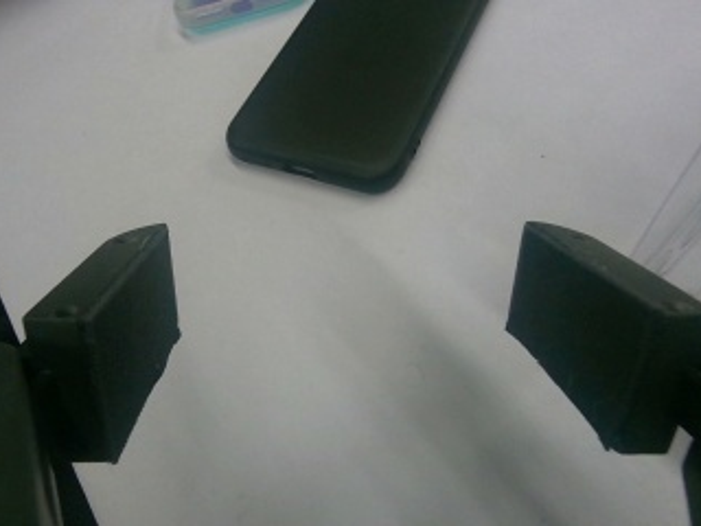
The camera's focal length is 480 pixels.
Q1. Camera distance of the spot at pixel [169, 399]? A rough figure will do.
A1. 15 cm.

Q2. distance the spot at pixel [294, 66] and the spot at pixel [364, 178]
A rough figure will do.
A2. 7 cm.

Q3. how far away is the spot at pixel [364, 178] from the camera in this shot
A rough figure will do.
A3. 17 cm.

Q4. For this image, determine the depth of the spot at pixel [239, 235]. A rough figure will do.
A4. 18 cm.

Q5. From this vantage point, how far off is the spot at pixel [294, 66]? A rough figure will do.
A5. 21 cm.

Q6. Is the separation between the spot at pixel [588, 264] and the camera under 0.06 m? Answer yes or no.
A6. No.

